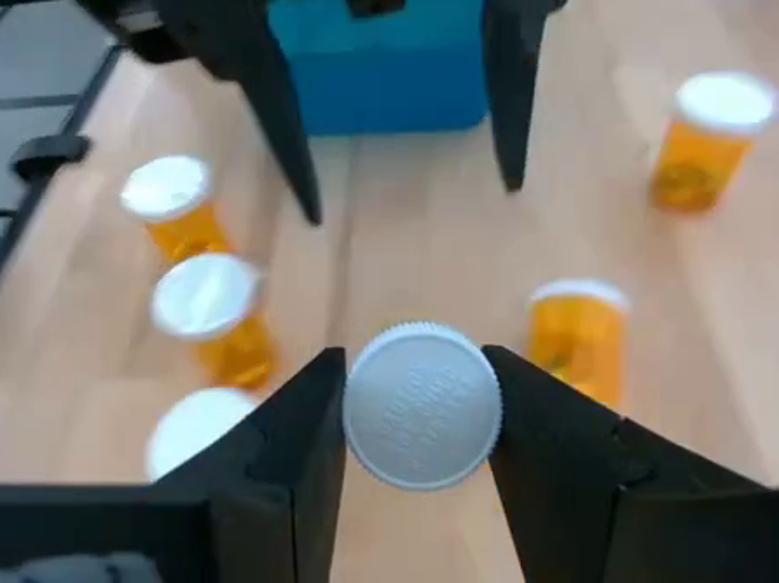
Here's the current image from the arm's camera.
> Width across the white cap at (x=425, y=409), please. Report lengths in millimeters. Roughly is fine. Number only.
27
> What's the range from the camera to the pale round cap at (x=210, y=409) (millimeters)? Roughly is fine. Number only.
218
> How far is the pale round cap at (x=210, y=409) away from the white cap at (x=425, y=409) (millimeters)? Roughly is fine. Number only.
146
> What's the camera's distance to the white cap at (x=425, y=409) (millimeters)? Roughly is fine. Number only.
92
